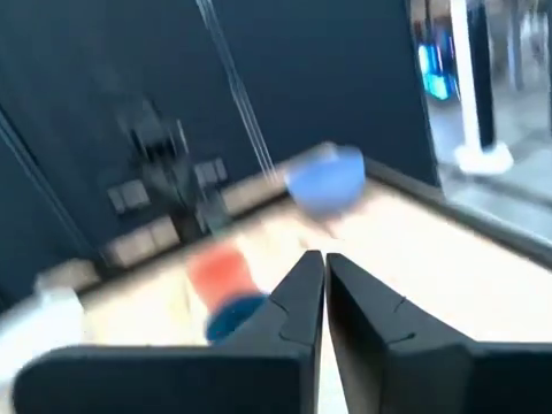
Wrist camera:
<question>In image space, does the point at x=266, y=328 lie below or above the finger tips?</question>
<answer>below</answer>
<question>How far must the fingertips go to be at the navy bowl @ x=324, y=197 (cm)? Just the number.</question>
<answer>41.1</answer>
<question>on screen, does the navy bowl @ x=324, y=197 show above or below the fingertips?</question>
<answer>above</answer>
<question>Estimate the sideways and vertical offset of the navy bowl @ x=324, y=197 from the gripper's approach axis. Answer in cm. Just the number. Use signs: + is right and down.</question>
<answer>[3.7, 11.2]</answer>
